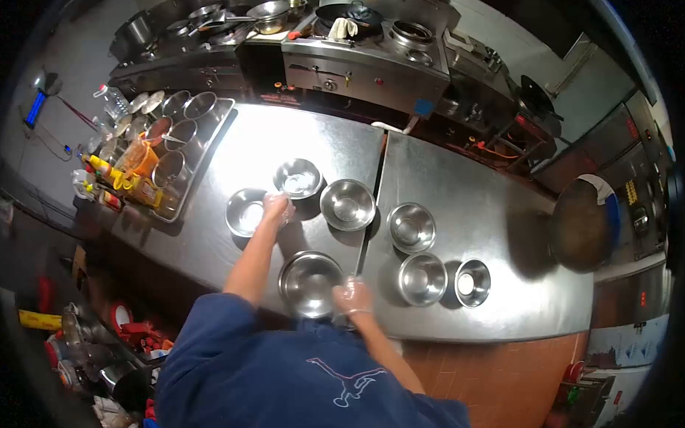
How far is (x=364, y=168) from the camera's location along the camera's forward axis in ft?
2.716

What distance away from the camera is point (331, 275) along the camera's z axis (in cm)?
63.5

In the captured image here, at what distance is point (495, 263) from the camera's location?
2.506 ft

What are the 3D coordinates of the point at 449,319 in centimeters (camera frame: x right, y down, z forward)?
(38.2, 37.4, 67.5)

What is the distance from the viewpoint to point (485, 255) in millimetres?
763

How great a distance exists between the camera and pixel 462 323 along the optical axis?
669mm

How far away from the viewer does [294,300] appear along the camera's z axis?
24.55 inches

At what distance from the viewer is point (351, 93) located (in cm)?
155.7

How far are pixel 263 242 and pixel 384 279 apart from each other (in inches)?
15.42

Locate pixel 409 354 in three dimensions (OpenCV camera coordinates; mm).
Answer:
(518, 1065, 1420)

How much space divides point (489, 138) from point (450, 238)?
187.3 centimetres

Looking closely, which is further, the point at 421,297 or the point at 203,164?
the point at 203,164

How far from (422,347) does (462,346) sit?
386 millimetres

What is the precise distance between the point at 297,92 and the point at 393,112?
0.868m

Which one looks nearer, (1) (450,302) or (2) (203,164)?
(1) (450,302)

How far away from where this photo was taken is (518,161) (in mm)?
1944

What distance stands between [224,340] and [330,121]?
2.848 ft

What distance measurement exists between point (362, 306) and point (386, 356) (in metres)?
0.146

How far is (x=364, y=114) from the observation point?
1741 millimetres

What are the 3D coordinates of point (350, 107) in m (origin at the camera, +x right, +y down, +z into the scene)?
(0.070, -0.875, 1.721)
